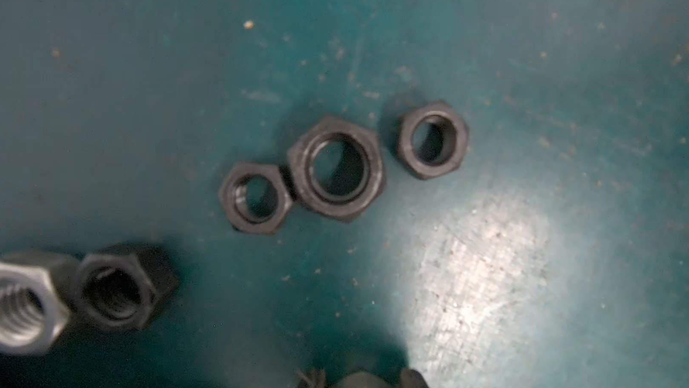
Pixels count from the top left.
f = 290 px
Keeping the silver nut at 252,223 visible while masking the black nut at 438,114, from which side of the image should a card slide in: left or right?
Answer:
Right.
A horizontal line sweeps up the photo from the bottom edge. Which of the black nut at 438,114 or the silver nut at 252,223 does it touch first?
Answer:
The silver nut.
If the robot visits the silver nut at 252,223 first and then the black nut at 438,114, which way does it travel between them, right or left?
Answer:
Right.
